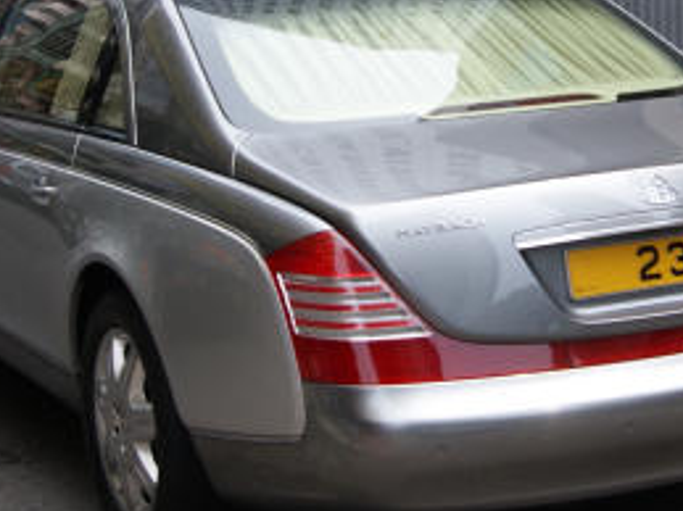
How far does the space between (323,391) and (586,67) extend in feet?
5.00

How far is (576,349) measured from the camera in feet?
14.1

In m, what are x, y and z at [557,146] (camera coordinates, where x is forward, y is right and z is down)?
(4.62, 0.52, -0.26)

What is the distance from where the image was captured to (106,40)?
216 inches

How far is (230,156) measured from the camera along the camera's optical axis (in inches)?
184

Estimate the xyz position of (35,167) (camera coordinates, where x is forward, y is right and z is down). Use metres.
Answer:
(5.59, -0.89, -0.26)

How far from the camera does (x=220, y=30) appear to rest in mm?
5179

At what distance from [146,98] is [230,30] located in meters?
0.30

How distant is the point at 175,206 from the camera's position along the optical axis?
4.74 metres

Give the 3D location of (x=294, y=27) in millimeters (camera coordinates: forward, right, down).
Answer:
(5238, -129, -621)

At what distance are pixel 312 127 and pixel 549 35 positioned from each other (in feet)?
3.18

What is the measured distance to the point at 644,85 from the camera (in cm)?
525

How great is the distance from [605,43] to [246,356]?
1.68 meters

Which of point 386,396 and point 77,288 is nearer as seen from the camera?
point 386,396

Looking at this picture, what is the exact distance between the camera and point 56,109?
568 cm

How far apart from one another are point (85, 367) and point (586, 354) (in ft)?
4.93

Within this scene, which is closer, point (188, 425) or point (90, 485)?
point (188, 425)

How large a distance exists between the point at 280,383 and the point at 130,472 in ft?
2.64

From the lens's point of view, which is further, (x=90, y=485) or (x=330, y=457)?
(x=90, y=485)

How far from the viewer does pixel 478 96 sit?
5000 mm

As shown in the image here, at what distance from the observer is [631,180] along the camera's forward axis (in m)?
4.44
